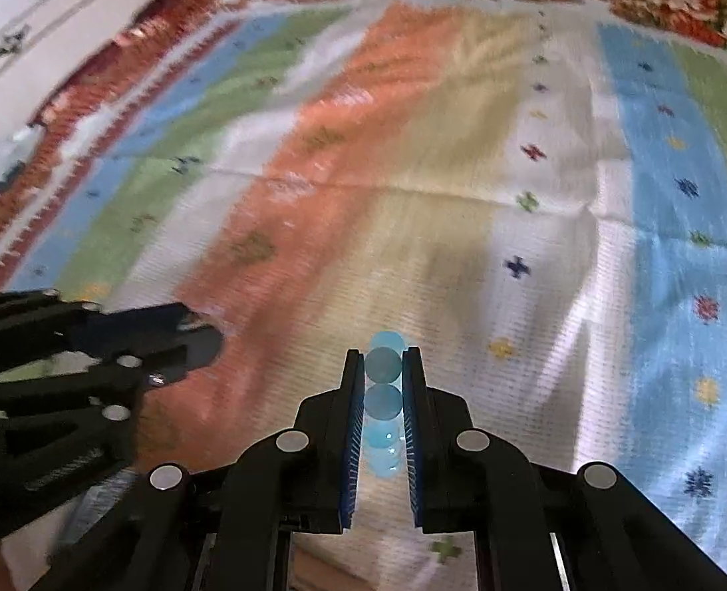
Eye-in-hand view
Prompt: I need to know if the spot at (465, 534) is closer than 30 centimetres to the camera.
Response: Yep

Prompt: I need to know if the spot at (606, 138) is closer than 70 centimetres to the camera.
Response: Yep

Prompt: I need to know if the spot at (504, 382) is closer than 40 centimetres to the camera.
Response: Yep

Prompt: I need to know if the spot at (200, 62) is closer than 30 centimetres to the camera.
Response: Nope

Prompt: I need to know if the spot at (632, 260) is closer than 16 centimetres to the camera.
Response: Nope

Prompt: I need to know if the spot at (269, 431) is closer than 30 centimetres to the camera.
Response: Yep

